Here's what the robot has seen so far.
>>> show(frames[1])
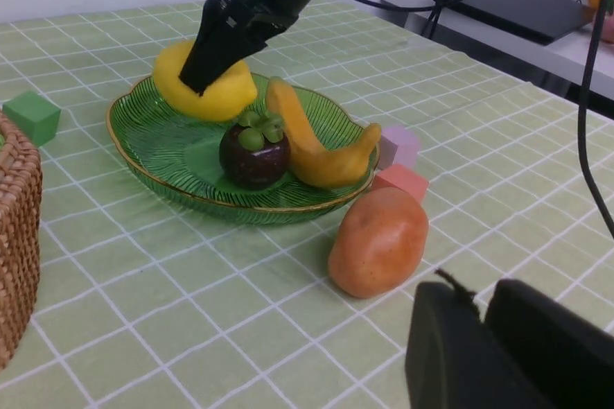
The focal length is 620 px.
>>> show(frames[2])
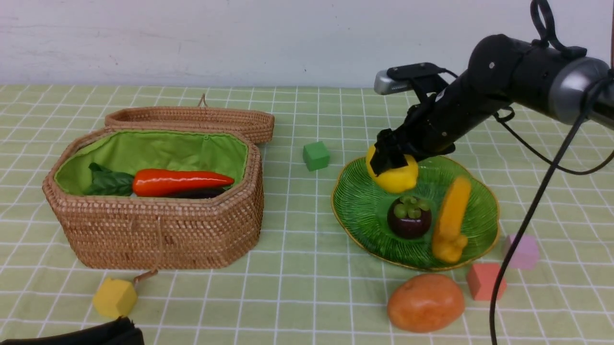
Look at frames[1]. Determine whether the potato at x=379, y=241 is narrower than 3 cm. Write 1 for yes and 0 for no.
0
